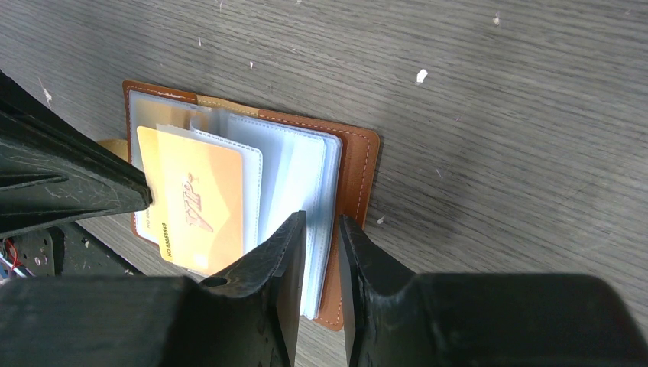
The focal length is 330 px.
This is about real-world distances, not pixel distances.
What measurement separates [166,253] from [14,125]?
0.313 ft

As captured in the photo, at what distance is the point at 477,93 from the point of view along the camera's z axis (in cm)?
11.7

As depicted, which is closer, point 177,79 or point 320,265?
point 320,265

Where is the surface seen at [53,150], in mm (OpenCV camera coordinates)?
(-118, -15, 142)

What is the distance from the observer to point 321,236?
15.4 centimetres

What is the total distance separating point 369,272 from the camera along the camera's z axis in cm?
8.2

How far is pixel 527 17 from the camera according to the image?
0.105 meters

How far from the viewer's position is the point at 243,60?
0.521 ft

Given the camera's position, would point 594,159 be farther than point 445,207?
No

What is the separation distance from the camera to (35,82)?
251 mm

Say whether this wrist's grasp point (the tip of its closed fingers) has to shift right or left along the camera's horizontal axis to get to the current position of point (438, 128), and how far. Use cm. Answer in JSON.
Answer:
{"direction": "right", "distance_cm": 4.6}

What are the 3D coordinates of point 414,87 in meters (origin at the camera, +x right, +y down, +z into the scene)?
(0.034, -0.037, 0.126)

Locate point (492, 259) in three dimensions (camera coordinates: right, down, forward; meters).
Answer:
(0.065, 0.029, 0.129)

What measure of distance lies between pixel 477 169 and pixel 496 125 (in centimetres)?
1.7

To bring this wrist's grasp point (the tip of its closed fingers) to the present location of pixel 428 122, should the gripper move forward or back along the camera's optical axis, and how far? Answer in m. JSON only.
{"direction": "back", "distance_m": 0.022}

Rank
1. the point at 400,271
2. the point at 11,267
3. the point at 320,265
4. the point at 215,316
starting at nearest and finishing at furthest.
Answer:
the point at 215,316 → the point at 400,271 → the point at 320,265 → the point at 11,267

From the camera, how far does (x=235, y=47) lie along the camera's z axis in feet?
0.522

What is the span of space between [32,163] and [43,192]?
1.6 centimetres

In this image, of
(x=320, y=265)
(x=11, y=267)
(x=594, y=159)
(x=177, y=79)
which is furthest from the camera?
(x=11, y=267)

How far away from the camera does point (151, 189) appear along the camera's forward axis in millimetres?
173

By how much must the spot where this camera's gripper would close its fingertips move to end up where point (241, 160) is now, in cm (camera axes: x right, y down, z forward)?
(-3.7, -2.8, 0.6)

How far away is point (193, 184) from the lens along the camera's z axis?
16.7 centimetres

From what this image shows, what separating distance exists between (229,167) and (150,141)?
0.140 ft

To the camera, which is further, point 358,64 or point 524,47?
point 358,64

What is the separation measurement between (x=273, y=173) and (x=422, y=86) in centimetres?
7.6

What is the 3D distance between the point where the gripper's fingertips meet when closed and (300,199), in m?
0.014

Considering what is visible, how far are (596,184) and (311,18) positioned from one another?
0.400 ft
